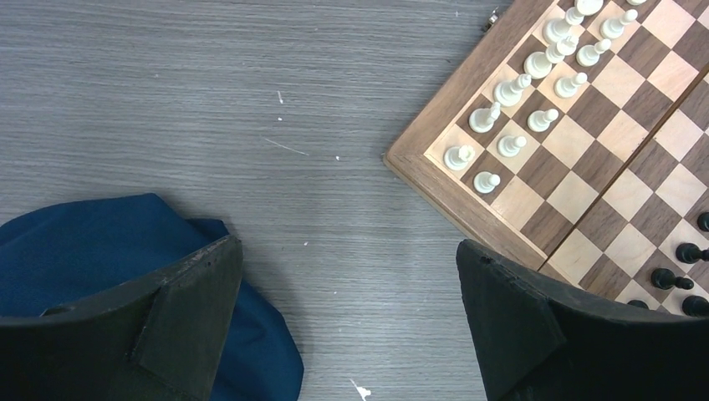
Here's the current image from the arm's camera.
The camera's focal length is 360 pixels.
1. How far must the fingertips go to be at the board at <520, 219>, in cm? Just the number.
17
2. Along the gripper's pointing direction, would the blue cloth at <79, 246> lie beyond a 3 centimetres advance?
Yes
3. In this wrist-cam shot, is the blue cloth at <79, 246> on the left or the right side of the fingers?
left
